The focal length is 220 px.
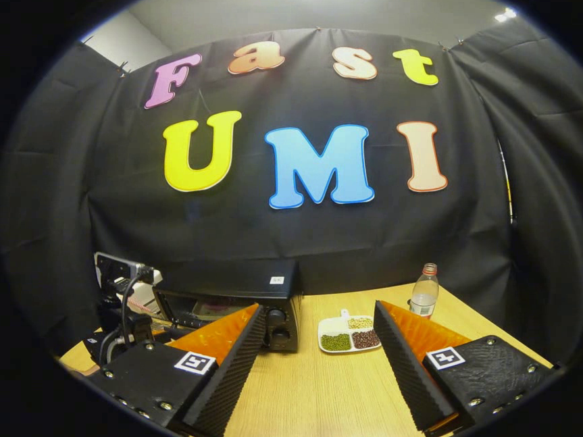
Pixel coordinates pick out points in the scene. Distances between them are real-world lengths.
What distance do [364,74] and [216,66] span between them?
1.947ft

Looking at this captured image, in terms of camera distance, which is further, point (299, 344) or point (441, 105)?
point (441, 105)

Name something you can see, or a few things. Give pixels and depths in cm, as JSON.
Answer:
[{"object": "oven", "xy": [245, 294], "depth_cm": 39.7}, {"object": "plastic bottle", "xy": [423, 290], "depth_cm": 36.1}]

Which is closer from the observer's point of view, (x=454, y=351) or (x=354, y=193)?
(x=454, y=351)

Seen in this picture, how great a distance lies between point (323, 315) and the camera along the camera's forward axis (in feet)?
1.850

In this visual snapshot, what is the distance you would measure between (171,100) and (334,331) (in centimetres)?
105.8

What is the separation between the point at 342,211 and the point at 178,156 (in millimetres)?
607

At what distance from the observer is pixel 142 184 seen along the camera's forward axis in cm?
69.1

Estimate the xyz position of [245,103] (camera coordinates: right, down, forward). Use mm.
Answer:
(-170, -448, 639)

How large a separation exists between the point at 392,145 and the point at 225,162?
55.2 centimetres

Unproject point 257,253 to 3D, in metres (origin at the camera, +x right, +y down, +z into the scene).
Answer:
(-0.110, 0.127, 0.684)

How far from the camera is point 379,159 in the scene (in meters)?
0.627

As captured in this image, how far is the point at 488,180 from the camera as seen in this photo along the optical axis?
588mm

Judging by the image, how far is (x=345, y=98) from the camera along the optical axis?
0.617 m

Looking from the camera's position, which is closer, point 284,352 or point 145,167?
point 284,352

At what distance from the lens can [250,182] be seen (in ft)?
2.172

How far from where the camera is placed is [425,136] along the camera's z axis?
1.997ft

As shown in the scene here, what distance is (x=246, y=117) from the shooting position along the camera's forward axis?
643 millimetres
